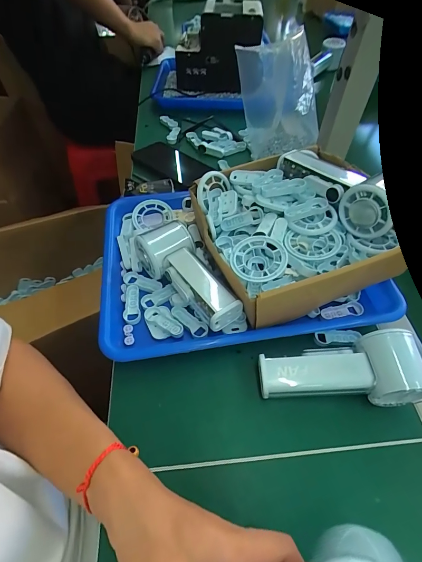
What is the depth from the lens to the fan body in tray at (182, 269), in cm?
35.5
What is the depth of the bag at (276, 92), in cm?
48.5
